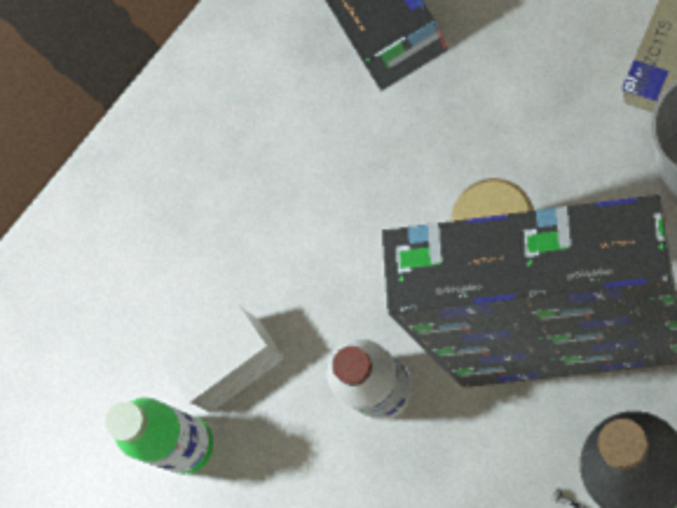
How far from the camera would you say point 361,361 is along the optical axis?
4.086 ft

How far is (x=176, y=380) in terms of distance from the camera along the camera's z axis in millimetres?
1341

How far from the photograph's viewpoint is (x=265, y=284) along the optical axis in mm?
1404

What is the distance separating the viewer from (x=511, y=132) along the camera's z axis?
1.38m

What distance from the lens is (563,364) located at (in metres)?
1.27

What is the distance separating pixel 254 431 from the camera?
137.4 cm

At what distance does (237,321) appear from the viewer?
134.0cm
